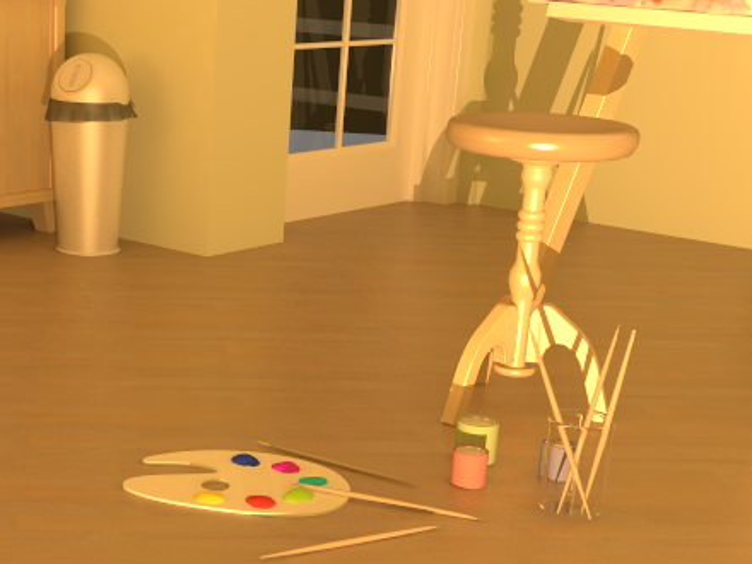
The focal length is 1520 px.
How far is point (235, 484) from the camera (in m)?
2.524
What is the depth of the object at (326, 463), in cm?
262.5
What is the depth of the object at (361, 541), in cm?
229.0
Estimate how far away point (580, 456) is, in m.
2.375
